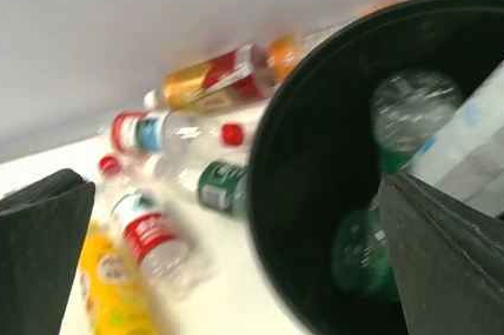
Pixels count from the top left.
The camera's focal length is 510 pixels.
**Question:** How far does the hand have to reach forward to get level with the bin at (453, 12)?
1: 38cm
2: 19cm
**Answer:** 2

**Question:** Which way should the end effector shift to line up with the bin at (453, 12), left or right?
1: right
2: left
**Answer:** 1

